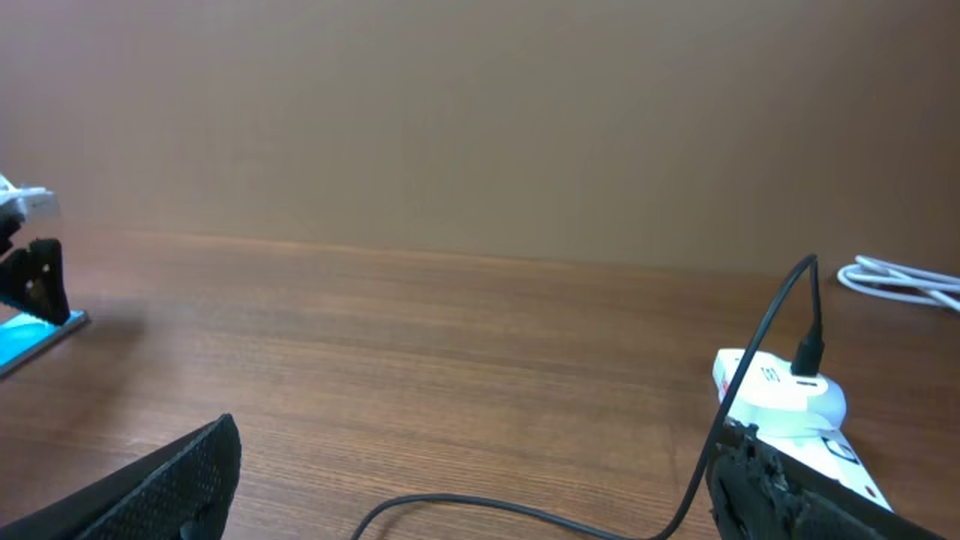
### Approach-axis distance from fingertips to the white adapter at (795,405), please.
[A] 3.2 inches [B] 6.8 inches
B

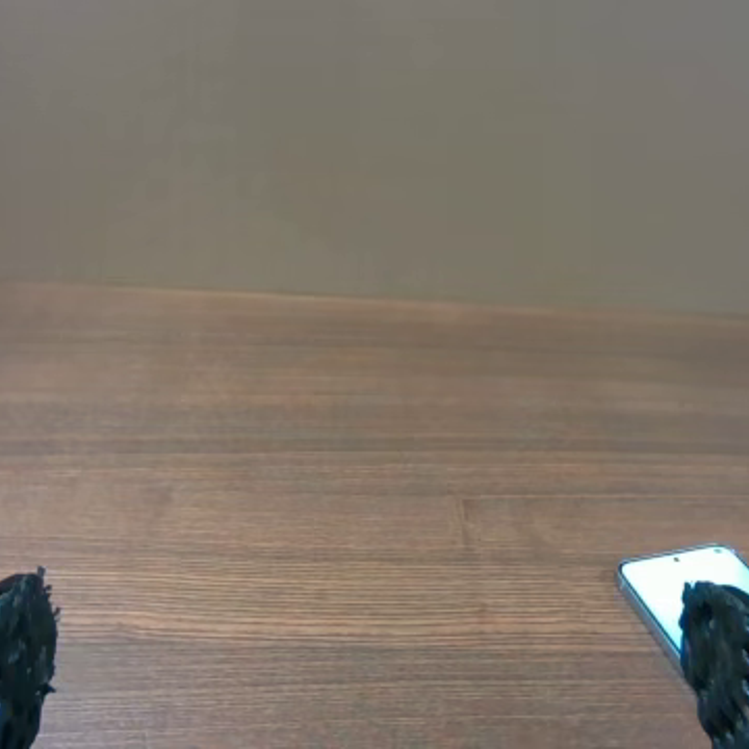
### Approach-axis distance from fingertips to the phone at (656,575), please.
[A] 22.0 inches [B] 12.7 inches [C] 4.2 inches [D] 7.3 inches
D

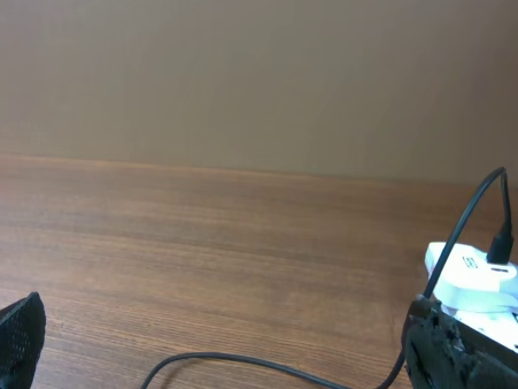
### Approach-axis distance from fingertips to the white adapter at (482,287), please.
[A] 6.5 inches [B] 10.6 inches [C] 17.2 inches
A

